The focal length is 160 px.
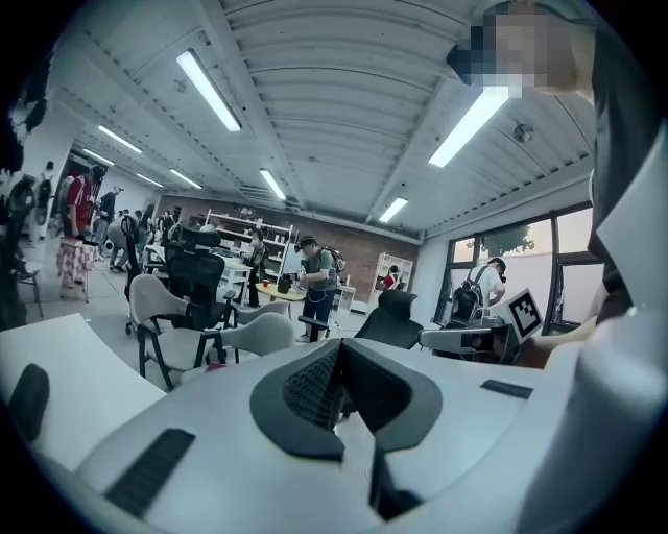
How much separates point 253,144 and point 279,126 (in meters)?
0.816

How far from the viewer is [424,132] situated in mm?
1342

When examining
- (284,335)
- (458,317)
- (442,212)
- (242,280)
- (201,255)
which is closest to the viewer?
(284,335)

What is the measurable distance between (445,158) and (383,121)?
2.792 ft

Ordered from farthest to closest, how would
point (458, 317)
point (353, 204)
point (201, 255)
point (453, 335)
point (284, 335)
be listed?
1. point (353, 204)
2. point (458, 317)
3. point (201, 255)
4. point (284, 335)
5. point (453, 335)

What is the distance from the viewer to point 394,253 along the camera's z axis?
15.461ft

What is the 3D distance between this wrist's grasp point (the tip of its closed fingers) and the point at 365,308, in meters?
4.711

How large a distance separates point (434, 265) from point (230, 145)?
5.705 m

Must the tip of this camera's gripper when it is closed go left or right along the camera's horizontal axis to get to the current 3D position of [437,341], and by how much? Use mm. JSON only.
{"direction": "right", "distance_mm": 119}

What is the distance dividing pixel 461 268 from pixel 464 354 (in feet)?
13.781

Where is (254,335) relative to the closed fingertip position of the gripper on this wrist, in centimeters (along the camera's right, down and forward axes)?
(-48.6, 37.3, 70.5)

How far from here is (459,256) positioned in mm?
3363

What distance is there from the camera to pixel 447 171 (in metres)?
1.966

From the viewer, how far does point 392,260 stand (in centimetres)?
469.5

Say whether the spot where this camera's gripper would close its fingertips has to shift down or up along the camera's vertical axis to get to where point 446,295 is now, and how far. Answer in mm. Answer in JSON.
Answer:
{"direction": "down", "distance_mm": 812}

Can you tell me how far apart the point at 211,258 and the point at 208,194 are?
5205 mm

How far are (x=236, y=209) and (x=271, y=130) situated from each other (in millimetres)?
3256

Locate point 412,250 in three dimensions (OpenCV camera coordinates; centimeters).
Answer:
(244.3, -37.2, 473.0)

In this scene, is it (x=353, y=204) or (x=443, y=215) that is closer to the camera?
(x=443, y=215)

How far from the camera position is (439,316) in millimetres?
3595

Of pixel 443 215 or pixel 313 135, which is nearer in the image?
pixel 313 135

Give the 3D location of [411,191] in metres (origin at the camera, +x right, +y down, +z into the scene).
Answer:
(1.519, -1.431, 2.839)

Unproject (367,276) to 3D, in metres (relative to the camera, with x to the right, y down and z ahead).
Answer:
(0.964, 0.436, 4.691)

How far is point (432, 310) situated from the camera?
3.838 metres

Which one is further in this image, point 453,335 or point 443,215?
point 443,215

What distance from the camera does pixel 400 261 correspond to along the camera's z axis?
469.0 centimetres

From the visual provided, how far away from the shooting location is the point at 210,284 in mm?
1052
